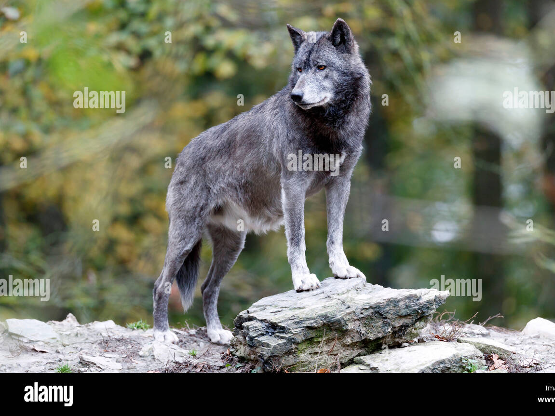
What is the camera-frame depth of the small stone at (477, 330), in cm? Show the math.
Opposite edges: (463, 329), (489, 331)
Actual size across the view ≈ 29.3 cm
Apparent size = √((489 − 463)² + (331 − 329)²) = 26 px
Focal length ≈ 580 px
Depth = focal length × actual size / apparent size = 580 × 29.3 / 26 = 653.6 cm
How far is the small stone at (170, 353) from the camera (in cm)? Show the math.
Opposite edges: (152, 351), (189, 355)
Actual size across the view ≈ 37.5 cm
Apparent size = √((189 − 152)² + (355 − 351)²) = 37 px
Depth = focal length × actual size / apparent size = 580 × 37.5 / 37 = 587.8 cm
